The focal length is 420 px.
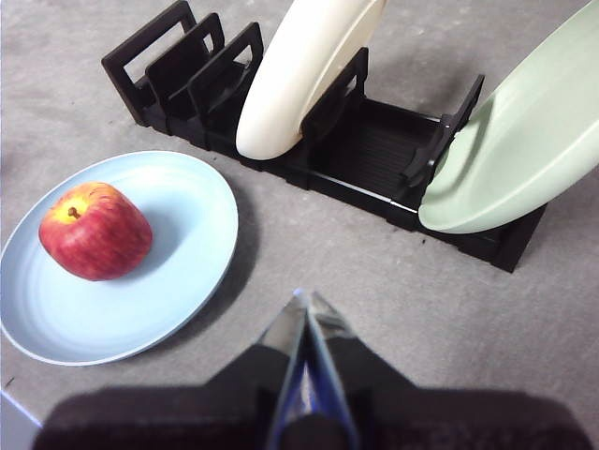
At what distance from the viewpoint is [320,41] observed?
0.818ft

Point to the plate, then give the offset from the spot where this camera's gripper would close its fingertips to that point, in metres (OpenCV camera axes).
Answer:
(141, 292), offset (-0.131, 0.028, 0.203)

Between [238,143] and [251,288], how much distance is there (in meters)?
0.11

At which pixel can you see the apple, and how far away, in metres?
(94, 232), 0.299 metres

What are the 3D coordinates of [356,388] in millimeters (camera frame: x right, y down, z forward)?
(9, 30, 77)

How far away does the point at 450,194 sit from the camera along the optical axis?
13.06 inches

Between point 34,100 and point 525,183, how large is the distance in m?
0.55

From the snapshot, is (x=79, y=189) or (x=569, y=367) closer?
(x=569, y=367)

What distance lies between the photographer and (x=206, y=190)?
380 millimetres

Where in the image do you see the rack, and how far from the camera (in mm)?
(365, 155), 391 mm

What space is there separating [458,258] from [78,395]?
0.29 meters

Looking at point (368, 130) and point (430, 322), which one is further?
point (368, 130)

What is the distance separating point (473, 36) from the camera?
1.565 ft

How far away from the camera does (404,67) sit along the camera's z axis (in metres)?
0.46

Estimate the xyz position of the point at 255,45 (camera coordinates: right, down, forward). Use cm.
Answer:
(-5.1, -17.8, 42.4)

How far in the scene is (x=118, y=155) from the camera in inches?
17.34

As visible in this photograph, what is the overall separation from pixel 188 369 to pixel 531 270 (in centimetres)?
25.8

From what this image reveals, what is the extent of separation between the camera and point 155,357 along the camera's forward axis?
1.014ft

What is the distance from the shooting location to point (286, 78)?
25.1cm

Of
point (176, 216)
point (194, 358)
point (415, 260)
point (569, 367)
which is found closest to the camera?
point (569, 367)
